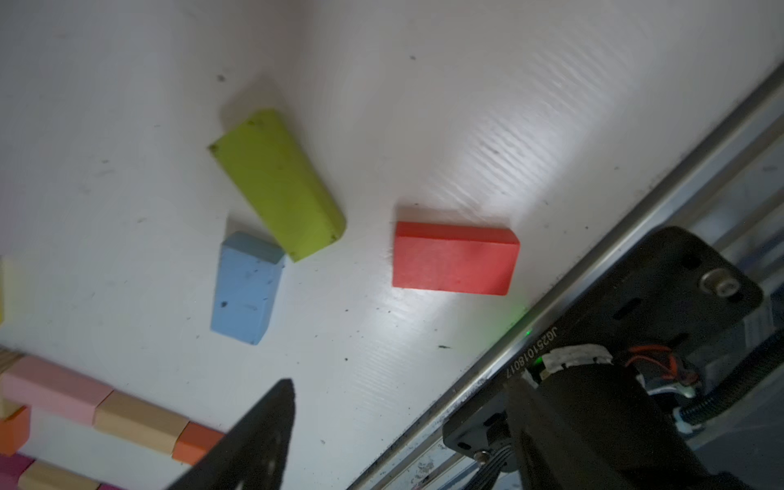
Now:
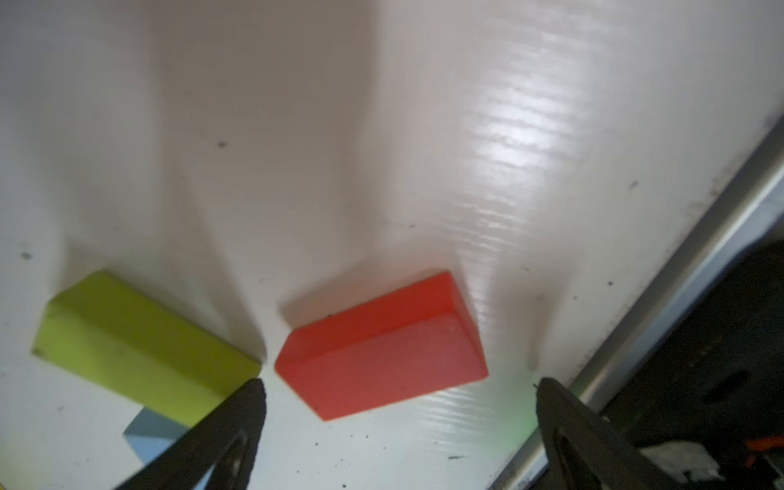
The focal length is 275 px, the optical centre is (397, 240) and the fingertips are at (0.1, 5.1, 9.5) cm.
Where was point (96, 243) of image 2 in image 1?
[284, 88]
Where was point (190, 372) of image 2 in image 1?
[320, 208]
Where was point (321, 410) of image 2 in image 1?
[396, 277]
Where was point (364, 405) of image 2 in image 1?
[425, 285]
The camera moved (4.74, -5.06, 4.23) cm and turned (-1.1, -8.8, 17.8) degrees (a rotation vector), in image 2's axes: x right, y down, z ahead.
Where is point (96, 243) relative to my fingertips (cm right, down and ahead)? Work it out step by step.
In image 1: (284, 88)
Lens distortion: small
Corrected for the turn = (284, 88) rotated by (1.1, 8.8, -17.8) degrees = (291, 124)
Parallax in x = 291 - 96 = 195 px
Pixels from centre = 291 - 397 = -106 px
Depth = (focal length × move right - pixels from centre × move ahead) / parallax = (275 × 4.74 - (-106) × 4.23) / 195 = (1303.5 - (-448.38)) / 195 = 1751.88 / 195 = 9.0 cm
Right of the camera = (x - centre x) × depth / focal length = (96 - 397) × 9.0 / 275 = -9.9 cm
Down from the camera = (y - centre y) × depth / focal length = (243 - 240) × 9.0 / 275 = 0.1 cm
From the fingertips = (right, down, depth) - fingertips = (-9.9, 0.1, 9.0) - (0.1, 5.1, 9.5) = (-10.0, -5.0, -0.5) cm
Between the fingers? no
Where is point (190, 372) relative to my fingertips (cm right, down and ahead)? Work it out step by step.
In image 1: (320, 208)
Lens distortion: small
Corrected for the turn = (320, 208) rotated by (1.1, 8.8, -17.8) degrees = (357, 222)
Parallax in x = 357 - 190 = 167 px
Pixels from centre = 357 - 397 = -40 px
Depth = (focal length × move right - pixels from centre × move ahead) / parallax = (275 × 4.74 - (-40) × 4.23) / 167 = (1303.5 - (-169.2)) / 167 = 1472.7 / 167 = 8.8 cm
Right of the camera ≈ -6.6 cm
Down from the camera ≈ 3.9 cm
From the fingertips = (right, down, depth) - fingertips = (-6.6, 3.9, 8.8) - (0.1, 5.1, 9.5) = (-6.7, -1.2, -0.7) cm
Between the fingers? no
